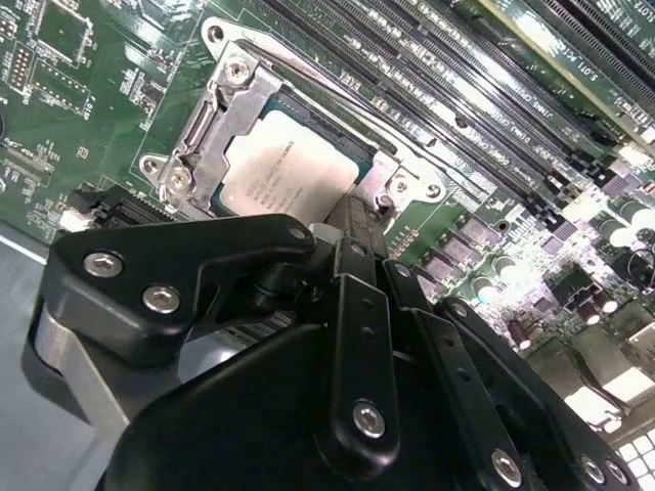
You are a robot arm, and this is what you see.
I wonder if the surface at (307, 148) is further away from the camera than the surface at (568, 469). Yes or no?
yes
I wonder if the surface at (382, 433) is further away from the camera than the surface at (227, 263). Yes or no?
no
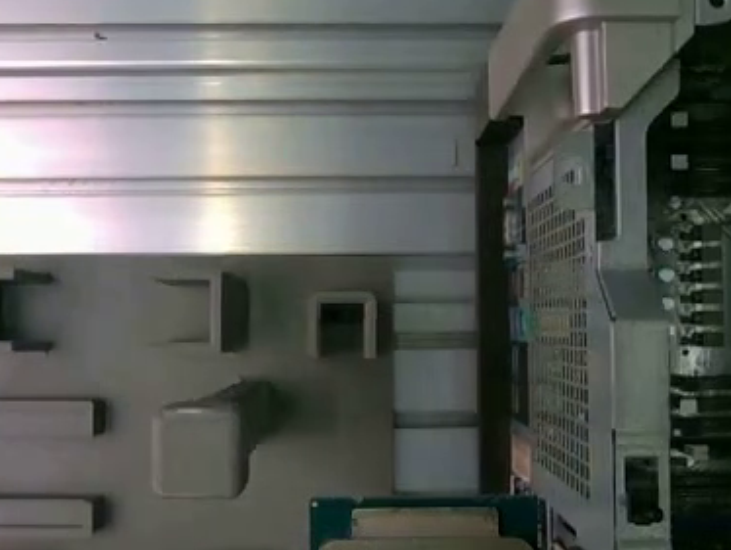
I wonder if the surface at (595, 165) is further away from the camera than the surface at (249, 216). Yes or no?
no
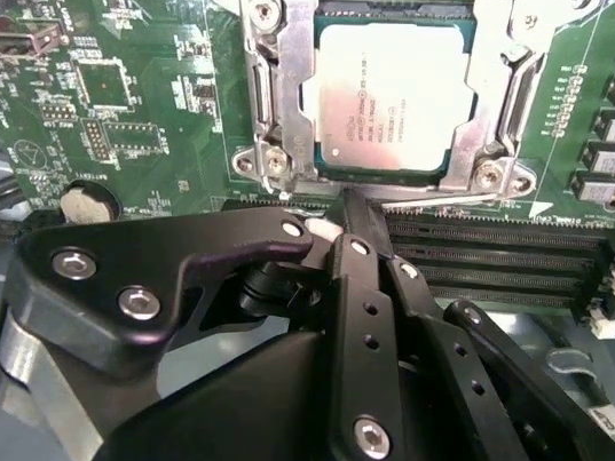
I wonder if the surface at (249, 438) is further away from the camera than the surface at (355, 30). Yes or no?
no
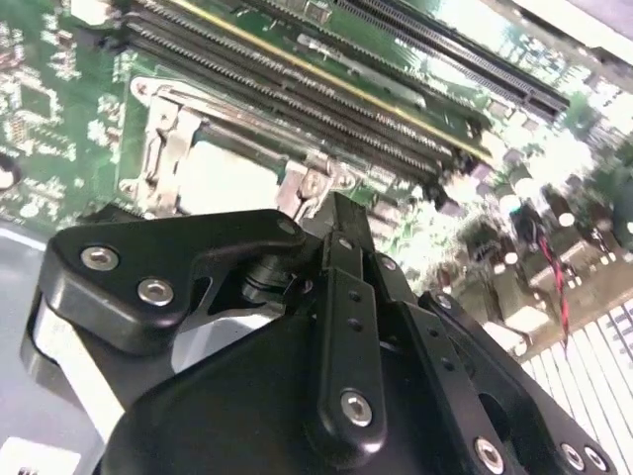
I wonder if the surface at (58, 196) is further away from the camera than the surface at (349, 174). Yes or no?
yes
